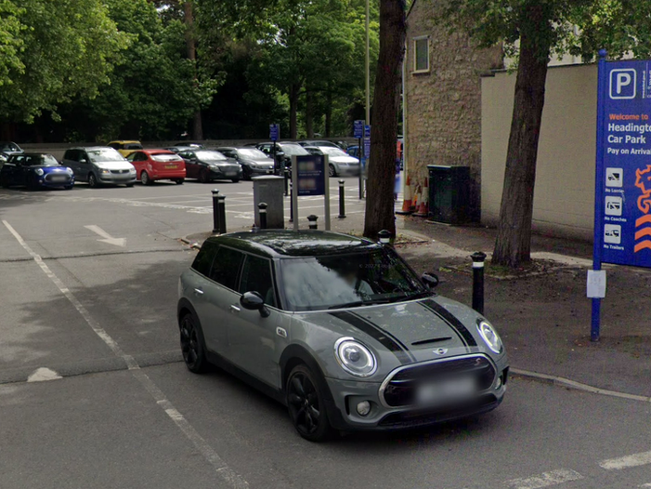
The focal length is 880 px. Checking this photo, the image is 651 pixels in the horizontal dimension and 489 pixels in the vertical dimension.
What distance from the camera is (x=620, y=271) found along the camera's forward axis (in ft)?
46.4

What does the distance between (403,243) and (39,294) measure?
23.4ft

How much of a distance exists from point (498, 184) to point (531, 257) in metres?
4.54

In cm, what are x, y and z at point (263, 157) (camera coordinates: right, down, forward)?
(-283, -396, 4044)

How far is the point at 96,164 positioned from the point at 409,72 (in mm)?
17607

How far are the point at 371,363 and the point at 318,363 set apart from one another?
42 centimetres

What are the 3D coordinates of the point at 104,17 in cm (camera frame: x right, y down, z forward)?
(-852, -876, 3439)

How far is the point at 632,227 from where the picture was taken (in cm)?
961

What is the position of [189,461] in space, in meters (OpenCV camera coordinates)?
(-1.02, 1.64, 6.71)

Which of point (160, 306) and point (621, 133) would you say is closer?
point (621, 133)

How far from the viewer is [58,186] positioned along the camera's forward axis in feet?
112

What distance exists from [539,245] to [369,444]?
1086 cm

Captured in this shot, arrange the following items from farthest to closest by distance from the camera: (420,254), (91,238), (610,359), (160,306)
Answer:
1. (91,238)
2. (420,254)
3. (160,306)
4. (610,359)

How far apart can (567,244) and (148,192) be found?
19.6 meters

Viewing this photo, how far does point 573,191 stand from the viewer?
17376 millimetres

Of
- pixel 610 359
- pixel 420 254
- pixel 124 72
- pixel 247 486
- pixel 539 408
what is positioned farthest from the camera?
pixel 124 72

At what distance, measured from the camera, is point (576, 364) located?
9113 mm

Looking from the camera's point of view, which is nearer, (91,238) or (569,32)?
(569,32)

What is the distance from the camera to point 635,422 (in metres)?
7.42

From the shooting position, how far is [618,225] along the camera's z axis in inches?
384

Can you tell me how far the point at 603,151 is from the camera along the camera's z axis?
385 inches

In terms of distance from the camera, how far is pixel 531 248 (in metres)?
16.7

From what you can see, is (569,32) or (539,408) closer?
(539,408)
